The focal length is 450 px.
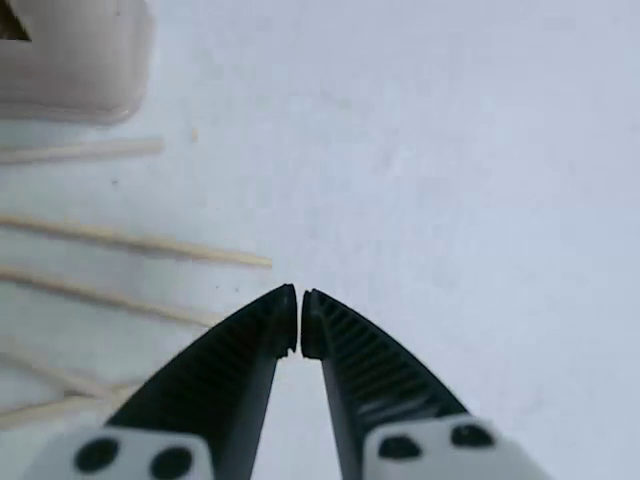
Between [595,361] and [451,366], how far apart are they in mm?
86

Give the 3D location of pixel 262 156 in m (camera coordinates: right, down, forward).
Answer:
(-0.035, -0.044, 0.237)

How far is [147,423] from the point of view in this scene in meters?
0.082

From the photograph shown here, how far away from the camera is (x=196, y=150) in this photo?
23.0 cm

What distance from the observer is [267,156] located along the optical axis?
238 mm

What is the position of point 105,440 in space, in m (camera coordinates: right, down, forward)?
(-0.037, 0.033, 0.075)

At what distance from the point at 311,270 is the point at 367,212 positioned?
44mm

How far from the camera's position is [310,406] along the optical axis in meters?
0.213

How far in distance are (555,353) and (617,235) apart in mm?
85

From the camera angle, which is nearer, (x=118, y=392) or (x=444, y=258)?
(x=118, y=392)

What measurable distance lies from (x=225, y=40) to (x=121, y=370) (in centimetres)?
17.7

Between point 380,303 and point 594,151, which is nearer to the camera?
point 380,303

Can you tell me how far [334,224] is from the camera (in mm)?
236

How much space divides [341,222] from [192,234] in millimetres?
75

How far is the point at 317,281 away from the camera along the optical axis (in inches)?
8.96

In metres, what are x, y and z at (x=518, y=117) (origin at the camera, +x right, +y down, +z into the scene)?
(0.115, -0.075, 0.275)

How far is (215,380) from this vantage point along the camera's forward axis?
0.311ft

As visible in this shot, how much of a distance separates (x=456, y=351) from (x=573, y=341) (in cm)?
7.0

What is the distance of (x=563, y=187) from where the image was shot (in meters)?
0.270

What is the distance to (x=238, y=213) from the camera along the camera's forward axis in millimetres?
227

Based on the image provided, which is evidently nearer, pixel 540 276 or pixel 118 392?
pixel 118 392
